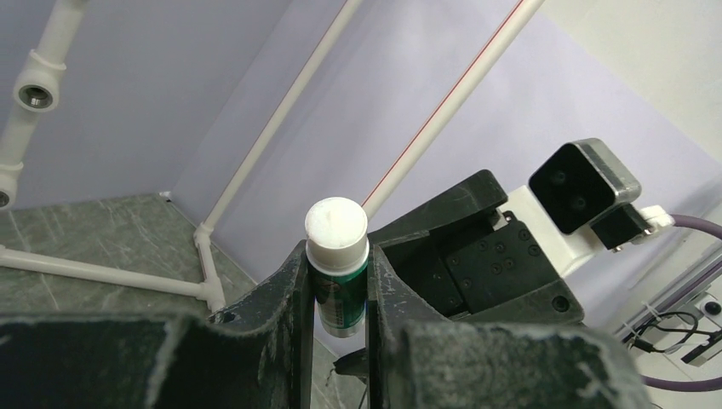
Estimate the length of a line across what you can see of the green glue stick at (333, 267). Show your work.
Actual size ≈ 1.7 cm
Edges: (310, 268), (366, 266)
Size in pixels = √((366 - 310)² + (268 - 266)²) = 56 px
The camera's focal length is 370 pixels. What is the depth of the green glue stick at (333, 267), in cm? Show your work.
Depth = focal length × actual size / size in pixels = 370 × 1.7 / 56 = 11.2 cm
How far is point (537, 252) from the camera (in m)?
0.201
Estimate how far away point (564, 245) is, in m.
0.210
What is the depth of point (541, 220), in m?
0.218
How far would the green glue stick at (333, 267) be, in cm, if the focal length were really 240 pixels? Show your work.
Depth = focal length × actual size / size in pixels = 240 × 1.7 / 56 = 7.3 cm
